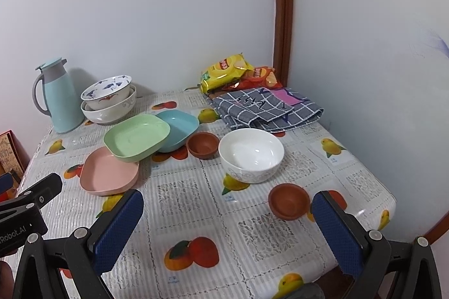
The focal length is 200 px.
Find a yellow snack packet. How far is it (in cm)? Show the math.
Location: (234, 66)
Endpoints: (201, 84), (246, 61)
Size in pixels = sqrt((246 - 201)^2 + (84 - 61)^2) = 51 px
True size: about 16.7 cm
Distance = focal length * true size / size in pixels = 200 * 16.7 / 51 = 65.5 cm
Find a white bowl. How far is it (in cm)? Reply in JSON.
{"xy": [252, 154], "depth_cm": 41.5}
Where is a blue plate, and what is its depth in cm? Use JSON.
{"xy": [183, 124], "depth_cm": 51.5}
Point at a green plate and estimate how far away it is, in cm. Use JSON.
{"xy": [139, 136], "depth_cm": 43.5}
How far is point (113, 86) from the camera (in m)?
0.607
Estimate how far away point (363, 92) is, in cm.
48.3
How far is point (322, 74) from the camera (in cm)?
63.0
